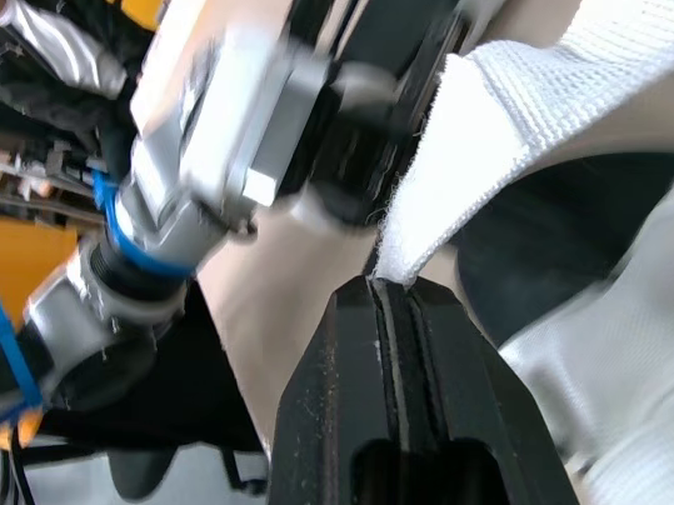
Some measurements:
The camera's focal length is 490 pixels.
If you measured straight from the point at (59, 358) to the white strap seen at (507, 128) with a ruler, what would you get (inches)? About 11.3 inches.
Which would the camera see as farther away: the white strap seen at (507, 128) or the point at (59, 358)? The point at (59, 358).
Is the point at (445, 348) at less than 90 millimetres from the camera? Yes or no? Yes.
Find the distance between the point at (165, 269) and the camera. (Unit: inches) About 10.5 inches.
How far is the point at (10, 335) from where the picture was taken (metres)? About 0.280 metres.
